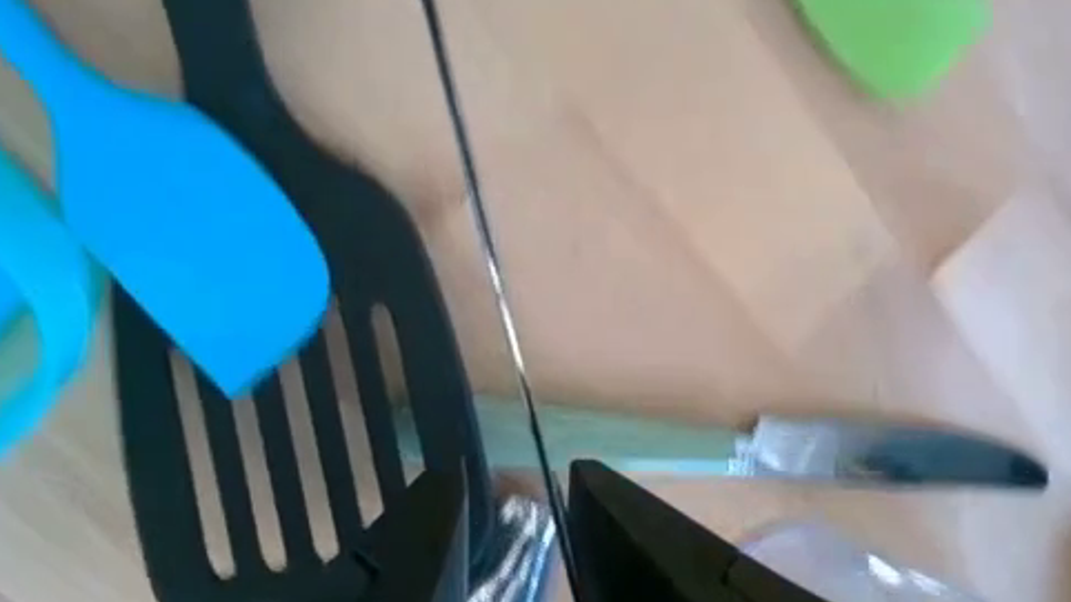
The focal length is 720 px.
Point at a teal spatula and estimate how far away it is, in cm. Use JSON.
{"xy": [181, 216], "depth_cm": 15.6}
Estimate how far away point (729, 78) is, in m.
0.185
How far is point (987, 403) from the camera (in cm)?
22.6
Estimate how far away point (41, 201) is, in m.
0.154
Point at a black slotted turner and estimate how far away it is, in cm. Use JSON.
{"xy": [367, 238], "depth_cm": 17.1}
